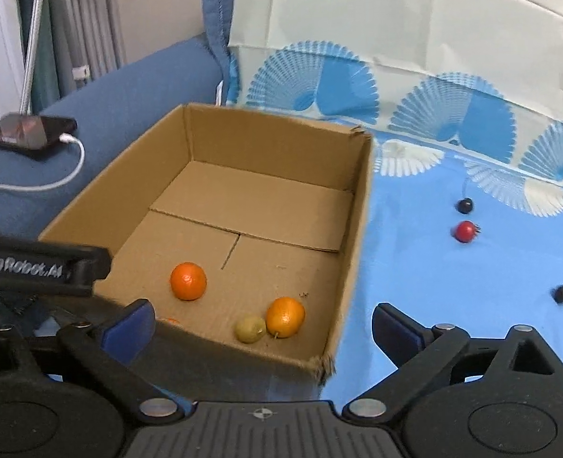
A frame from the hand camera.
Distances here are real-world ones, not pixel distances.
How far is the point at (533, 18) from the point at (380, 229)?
0.530 m
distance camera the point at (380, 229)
0.496 m
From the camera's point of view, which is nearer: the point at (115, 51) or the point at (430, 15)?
The point at (430, 15)
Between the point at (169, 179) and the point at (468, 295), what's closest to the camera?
The point at (468, 295)
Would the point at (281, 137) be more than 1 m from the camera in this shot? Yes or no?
No
